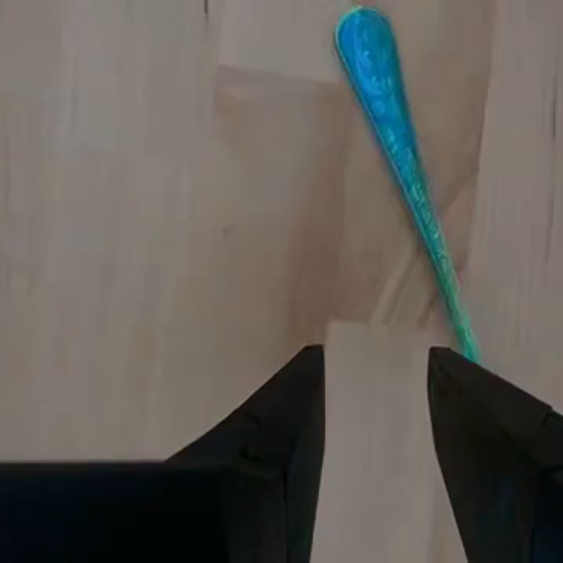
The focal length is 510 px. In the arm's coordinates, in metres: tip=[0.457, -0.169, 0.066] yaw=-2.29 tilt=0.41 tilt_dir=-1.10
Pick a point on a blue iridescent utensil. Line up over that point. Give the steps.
Blue iridescent utensil: pixel (363, 33)
Spot straight below the gripper: (341, 348)
Error right in the picture ≈ 0.006 m
Error up in the picture ≈ 0.104 m
Picture right, in the arm's axes = (cos(yaw), sin(yaw)) = (cos(-2.29), sin(-2.29)) = (-0.659, -0.752)
Picture up, in the arm's axes = (-sin(yaw), cos(yaw)) = (0.752, -0.659)
Move = error right × picture right + error up × picture up = 0.006 × (-0.659, -0.752) + 0.104 × (0.752, -0.659) = (0.074, -0.073) m
New position = tip + move = (0.457, -0.169) + (0.074, -0.073) = (0.531, -0.242) m
Length of the move = √(0.074² + (-0.073)²) = 0.104 m
Lined up to begin with (within 0.02 m)? 0.104 ≥ 0.02, so no
